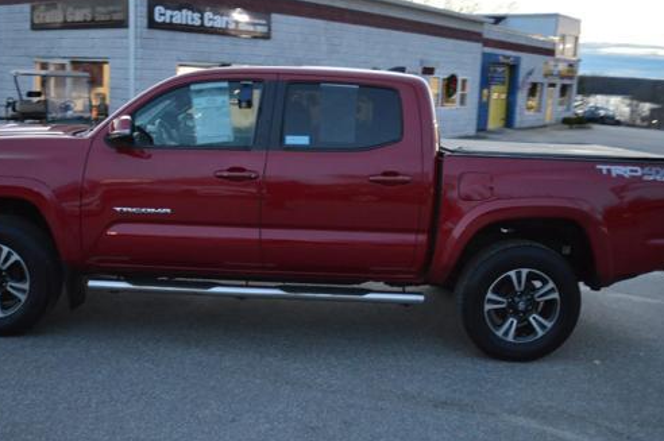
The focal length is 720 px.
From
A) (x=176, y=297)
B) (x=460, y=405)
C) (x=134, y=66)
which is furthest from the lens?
(x=134, y=66)

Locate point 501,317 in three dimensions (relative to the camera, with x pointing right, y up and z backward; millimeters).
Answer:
(1190, -684, -5115)

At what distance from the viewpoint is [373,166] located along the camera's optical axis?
4.85 metres

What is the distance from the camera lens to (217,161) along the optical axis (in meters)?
4.84

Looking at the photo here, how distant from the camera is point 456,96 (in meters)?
29.8

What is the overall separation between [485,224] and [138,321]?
2.72 metres

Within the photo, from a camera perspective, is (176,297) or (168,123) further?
(176,297)

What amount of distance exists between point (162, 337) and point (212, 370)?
74 cm

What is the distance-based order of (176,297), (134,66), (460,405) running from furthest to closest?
(134,66) > (176,297) > (460,405)

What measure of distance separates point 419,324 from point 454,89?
81.0 feet

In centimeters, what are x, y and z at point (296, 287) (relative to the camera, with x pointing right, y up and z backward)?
(-25, -47, -503)

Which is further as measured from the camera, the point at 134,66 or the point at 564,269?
the point at 134,66

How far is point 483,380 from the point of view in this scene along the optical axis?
4717 millimetres

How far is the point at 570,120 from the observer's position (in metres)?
45.1

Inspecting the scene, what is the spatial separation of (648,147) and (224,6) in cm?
2200

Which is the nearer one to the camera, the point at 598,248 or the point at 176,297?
the point at 598,248

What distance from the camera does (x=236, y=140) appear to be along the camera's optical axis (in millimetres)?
4926

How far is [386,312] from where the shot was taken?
6164mm

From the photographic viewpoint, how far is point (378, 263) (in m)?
4.97

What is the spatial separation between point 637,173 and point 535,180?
0.73m

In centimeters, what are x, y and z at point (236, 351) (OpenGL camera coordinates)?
(-66, -91, -498)

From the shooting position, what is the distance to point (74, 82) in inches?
687

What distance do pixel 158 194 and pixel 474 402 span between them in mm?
2441
